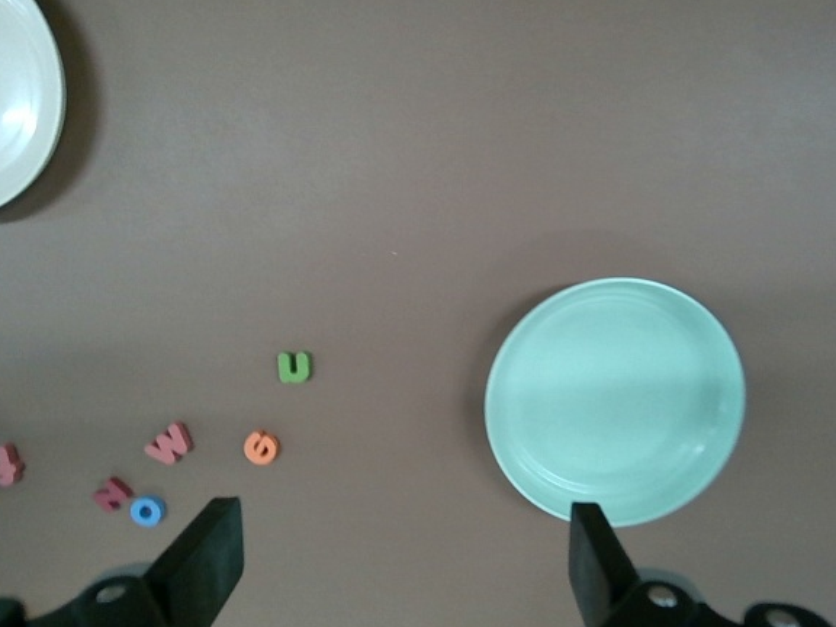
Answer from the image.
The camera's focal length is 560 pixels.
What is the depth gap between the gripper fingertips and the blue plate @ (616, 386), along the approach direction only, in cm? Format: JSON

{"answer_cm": 27.8}

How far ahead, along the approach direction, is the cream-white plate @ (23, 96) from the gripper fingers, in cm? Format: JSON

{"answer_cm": 26.7}

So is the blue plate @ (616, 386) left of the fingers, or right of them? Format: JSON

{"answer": "right"}

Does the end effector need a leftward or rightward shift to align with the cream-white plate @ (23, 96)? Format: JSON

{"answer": "left"}

